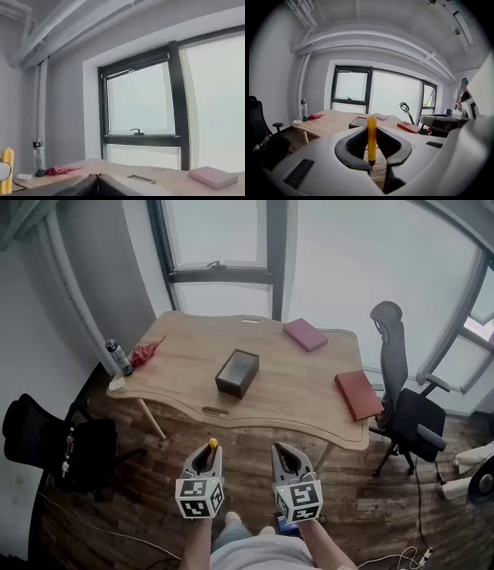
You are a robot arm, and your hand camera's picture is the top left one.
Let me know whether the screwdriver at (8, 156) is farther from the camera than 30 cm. No.
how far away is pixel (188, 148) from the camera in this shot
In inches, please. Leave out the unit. 44.6
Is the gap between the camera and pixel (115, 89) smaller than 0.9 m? No.
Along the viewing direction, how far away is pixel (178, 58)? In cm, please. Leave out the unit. 126.7
